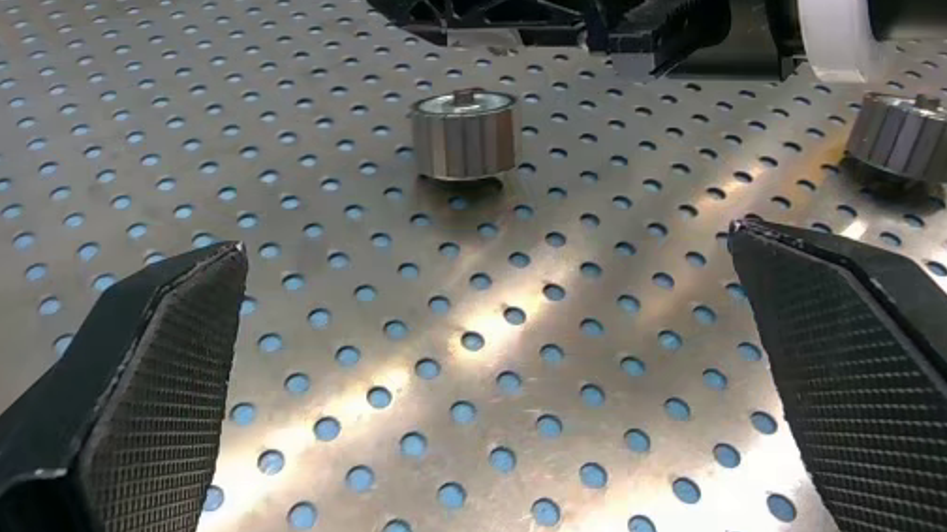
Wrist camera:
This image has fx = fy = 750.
required jaw opening for the metal roller at pixel (465, 130) ... 3.7 centimeters.
